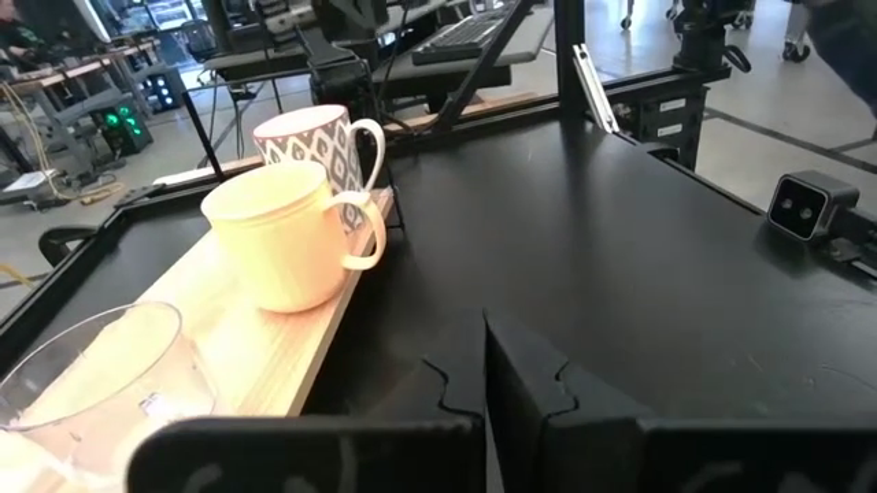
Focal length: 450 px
**If this photo were printed on thin paper and viewed from the back against a light, which side would the yellow mug be on, left or right?**
right

**To get the yellow mug more centred, should the arm rotate the camera a bit left?**
yes

